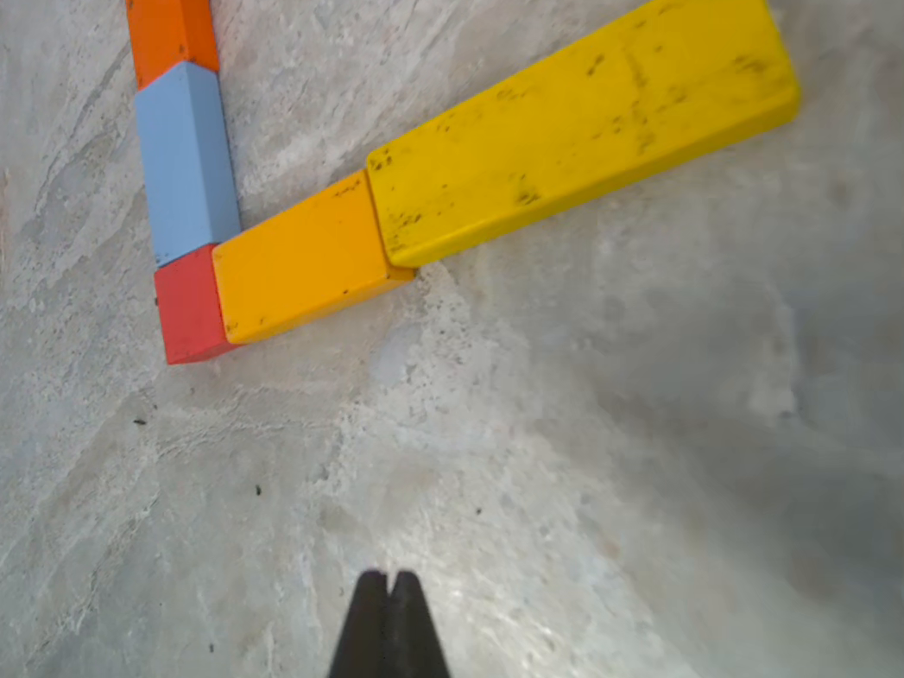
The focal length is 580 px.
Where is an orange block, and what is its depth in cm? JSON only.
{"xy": [169, 16], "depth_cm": 19.9}
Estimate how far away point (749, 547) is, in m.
0.117
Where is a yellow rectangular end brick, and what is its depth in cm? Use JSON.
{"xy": [676, 81], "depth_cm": 11.6}
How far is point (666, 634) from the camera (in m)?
0.124
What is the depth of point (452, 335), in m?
0.154
